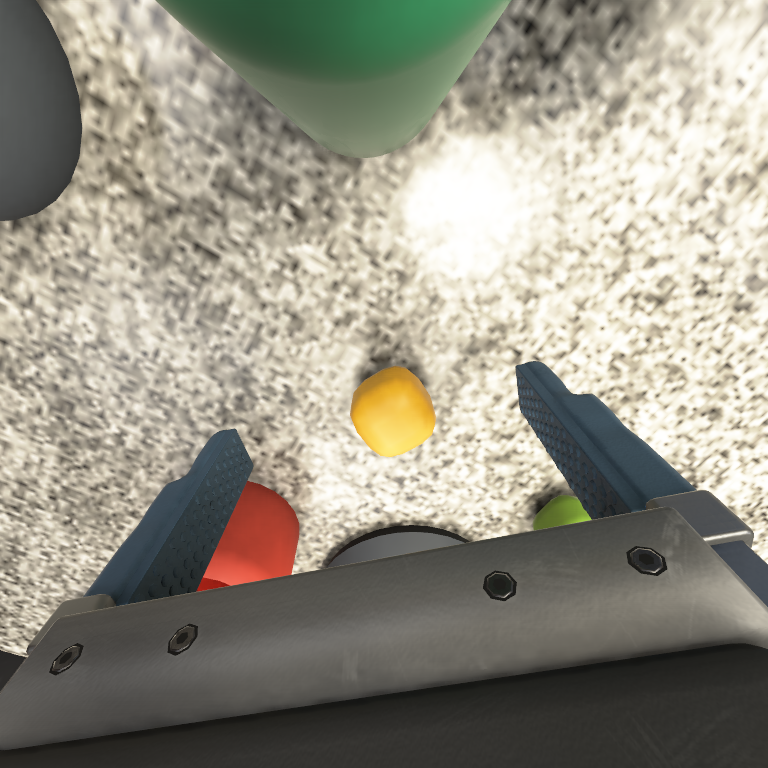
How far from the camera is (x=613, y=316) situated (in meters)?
0.17

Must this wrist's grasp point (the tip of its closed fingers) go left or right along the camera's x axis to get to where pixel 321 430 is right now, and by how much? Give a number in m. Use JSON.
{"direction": "left", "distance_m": 0.029}

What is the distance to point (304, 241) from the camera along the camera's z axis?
6.21 inches

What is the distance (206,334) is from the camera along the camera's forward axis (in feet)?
0.57

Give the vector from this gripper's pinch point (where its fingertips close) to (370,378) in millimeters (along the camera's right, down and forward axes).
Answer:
(-3, -16, 18)

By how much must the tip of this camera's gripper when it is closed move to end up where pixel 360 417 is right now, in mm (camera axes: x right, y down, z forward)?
(-7, 0, 5)

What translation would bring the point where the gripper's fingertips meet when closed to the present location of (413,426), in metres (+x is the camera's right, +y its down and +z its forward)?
(0.015, 0.004, 0.004)

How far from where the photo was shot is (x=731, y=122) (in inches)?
5.59

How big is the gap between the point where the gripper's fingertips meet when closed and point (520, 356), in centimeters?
7.7

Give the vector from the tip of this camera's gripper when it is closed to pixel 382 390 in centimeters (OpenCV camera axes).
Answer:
(0.2, -1.1, 0.3)

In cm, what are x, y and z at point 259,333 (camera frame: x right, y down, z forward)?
(-5.6, -2.3, 17.5)

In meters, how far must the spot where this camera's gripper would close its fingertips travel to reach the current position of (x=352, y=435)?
0.05

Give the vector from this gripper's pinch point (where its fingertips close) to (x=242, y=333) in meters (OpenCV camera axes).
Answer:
(-0.061, -0.036, 0.020)

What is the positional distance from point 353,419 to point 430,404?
0.03 meters

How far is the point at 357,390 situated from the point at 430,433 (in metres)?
0.04

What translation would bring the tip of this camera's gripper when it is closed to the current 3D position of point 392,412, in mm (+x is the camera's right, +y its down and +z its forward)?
(6, -2, 1)

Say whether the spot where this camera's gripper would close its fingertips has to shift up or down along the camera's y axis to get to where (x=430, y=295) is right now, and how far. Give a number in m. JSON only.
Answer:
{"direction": "up", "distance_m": 0.052}

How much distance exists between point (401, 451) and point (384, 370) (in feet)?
0.12

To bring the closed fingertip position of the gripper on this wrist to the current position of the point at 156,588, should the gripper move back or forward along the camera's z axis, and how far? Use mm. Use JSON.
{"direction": "back", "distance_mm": 57}

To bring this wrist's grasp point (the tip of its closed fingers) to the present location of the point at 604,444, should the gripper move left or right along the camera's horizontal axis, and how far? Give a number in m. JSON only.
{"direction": "right", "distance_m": 0.057}
